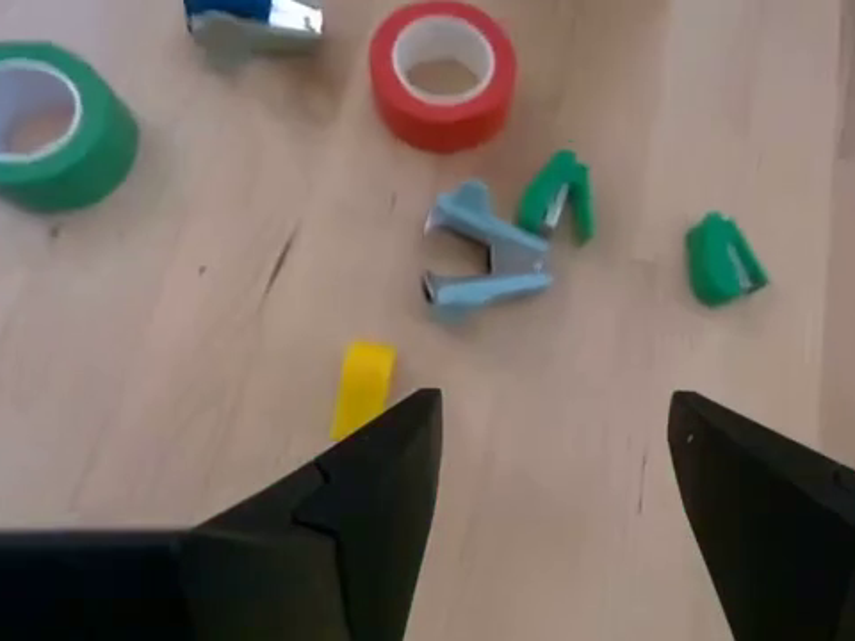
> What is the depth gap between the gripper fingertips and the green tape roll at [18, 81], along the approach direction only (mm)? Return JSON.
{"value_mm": 143}
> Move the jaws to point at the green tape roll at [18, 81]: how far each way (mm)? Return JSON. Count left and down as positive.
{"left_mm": 200, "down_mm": -64}
